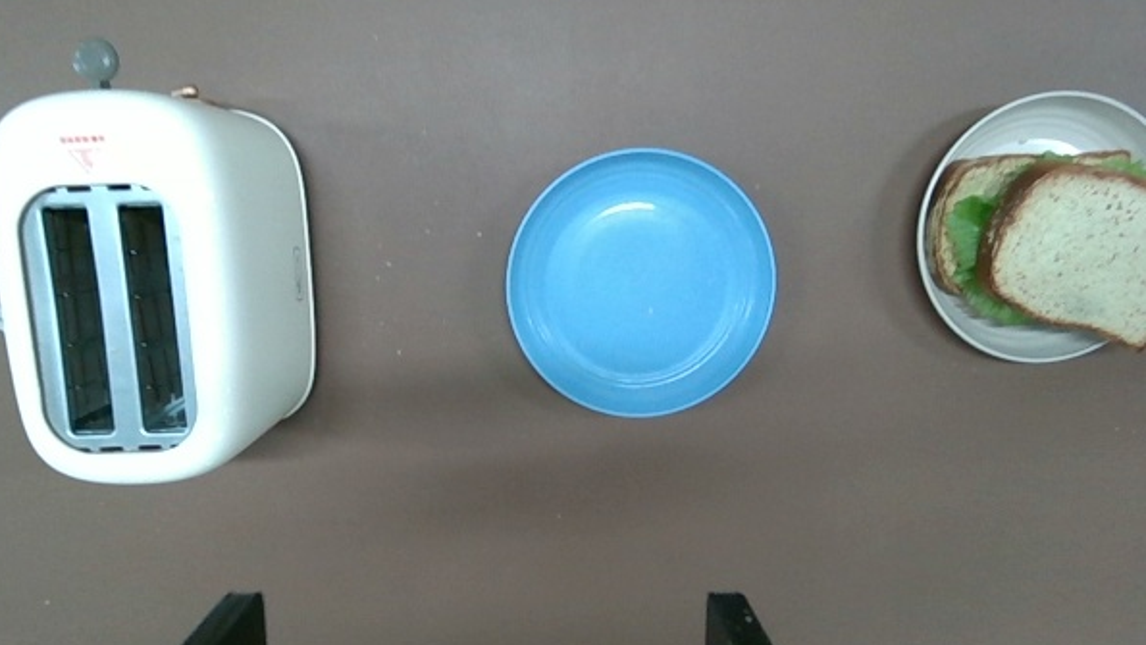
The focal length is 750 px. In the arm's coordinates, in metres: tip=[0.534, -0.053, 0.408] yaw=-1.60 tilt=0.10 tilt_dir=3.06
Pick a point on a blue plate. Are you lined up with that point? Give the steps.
Blue plate: at (642, 278)
Going straight down, the gripper lands at: (525, 307)
Offset right in the image ≈ 0.089 m
Offset up in the image ≈ 0.020 m
Image right, in the arm's axes = (cos(yaw), sin(yaw)) = (cos(-1.60), sin(-1.60)) = (-0.029, -1.000)
Image up, in the arm's axes = (-sin(yaw), cos(yaw)) = (1.000, -0.029)
Move = offset right × image right + offset up × image up = 0.089 × (-0.029, -1.000) + 0.020 × (1.000, -0.029) = (0.017, -0.090) m
Goal = tip + move = (0.534, -0.053) + (0.017, -0.090) = (0.551, -0.143) m
Distance to move = √(0.017² + (-0.090)²) = 0.092 m
Lined up (within 0.02 m)? 0.092 ≥ 0.02, so no
